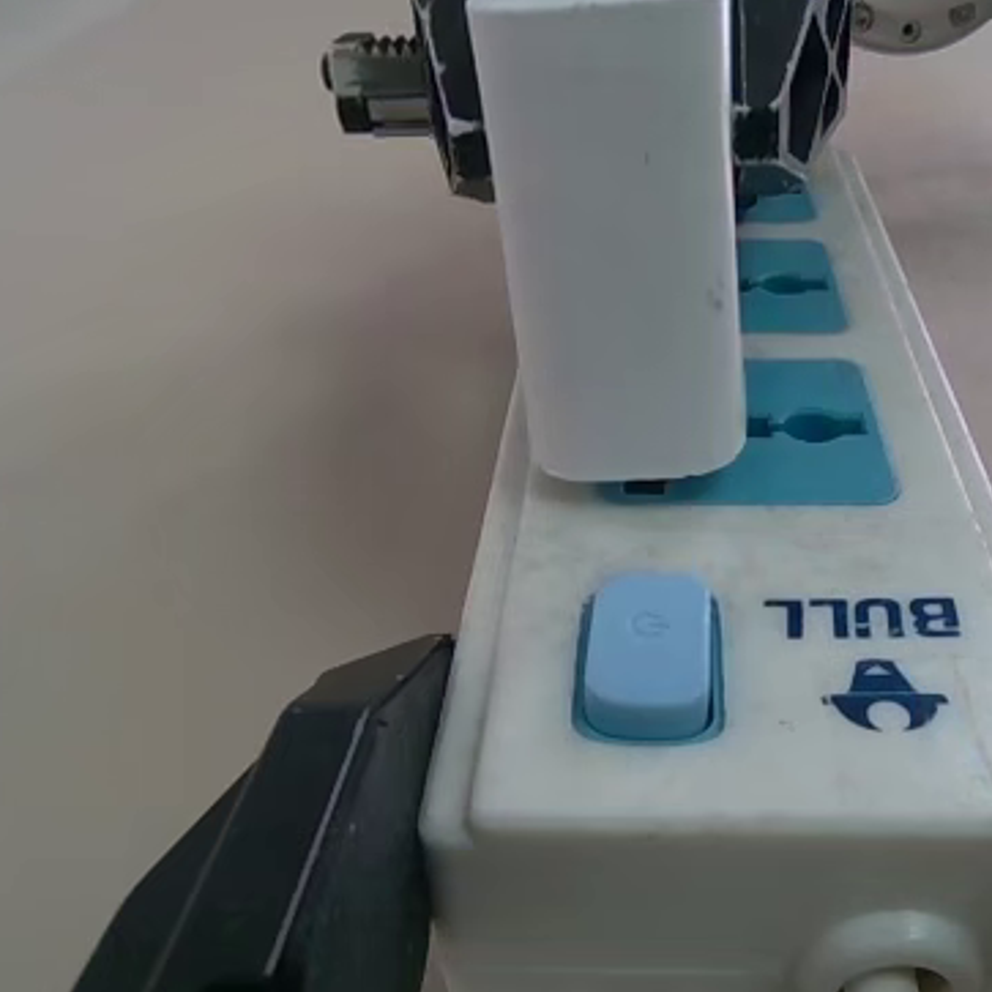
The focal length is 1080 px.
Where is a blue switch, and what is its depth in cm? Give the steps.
Position in the image: (640, 662)
Opposite edges: (577, 657), (720, 657)
Size in pixels = 720 - 577 = 143 px
True size ≈ 1.2 cm
Distance from the camera = focal length * true size / size in pixels = 1080 * 1.2 / 143 = 9.1 cm
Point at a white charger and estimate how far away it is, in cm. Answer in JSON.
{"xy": [608, 203], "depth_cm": 9.6}
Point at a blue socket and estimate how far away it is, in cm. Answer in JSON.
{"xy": [826, 449], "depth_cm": 12.4}
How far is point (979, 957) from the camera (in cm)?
9.1
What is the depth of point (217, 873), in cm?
6.6
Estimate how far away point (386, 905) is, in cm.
7.8
